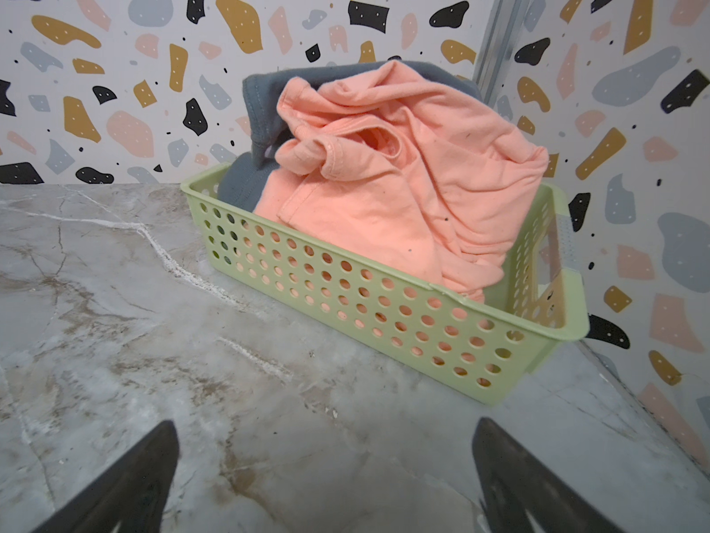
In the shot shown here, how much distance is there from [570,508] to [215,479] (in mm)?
166

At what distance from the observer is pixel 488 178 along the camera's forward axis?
0.842 feet

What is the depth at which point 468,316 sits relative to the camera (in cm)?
17.5

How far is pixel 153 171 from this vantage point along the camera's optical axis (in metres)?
0.419

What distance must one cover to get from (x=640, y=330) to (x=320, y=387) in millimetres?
292

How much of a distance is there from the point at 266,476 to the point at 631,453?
22.6cm

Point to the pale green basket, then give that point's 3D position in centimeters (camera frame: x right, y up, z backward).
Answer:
(367,313), at (0.8, -3.1, -21.4)

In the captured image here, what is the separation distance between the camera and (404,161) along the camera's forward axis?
9.04 inches

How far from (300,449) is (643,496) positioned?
19.7 centimetres

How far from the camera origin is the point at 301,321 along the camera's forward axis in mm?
248

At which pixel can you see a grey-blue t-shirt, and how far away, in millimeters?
(266, 92), 202 millimeters

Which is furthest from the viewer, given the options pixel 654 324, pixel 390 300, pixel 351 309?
pixel 654 324

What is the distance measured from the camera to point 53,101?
0.344 m

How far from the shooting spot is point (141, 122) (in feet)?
1.253

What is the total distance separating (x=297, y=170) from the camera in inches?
7.63

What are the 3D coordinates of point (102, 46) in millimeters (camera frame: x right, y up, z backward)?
(-305, 249, -328)

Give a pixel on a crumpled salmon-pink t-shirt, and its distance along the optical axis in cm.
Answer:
(391, 184), 20.1 cm

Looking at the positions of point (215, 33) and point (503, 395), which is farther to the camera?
point (215, 33)

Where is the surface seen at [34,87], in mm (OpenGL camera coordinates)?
(-400, 210, -332)

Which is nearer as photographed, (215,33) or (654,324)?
(654,324)
